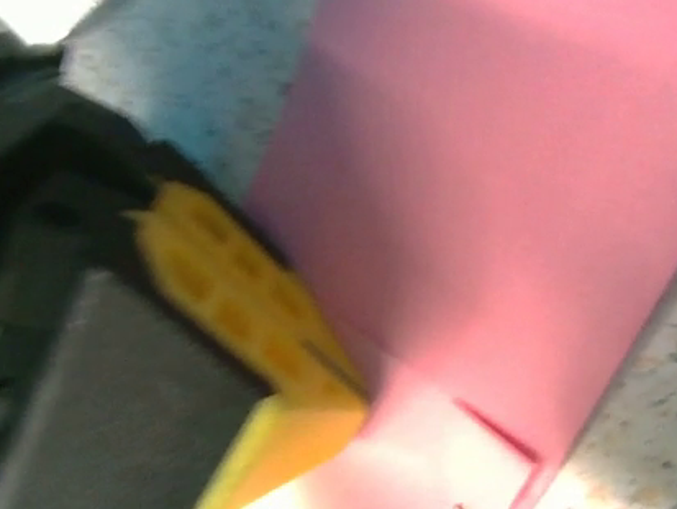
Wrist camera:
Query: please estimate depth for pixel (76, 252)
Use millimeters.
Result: 98 mm
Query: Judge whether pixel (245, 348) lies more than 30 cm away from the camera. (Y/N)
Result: N
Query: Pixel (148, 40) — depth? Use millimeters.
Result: 183 mm
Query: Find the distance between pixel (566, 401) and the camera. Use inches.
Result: 4.6 in
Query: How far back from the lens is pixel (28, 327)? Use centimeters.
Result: 10.2 cm
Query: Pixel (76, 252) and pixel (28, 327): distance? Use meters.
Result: 0.016 m
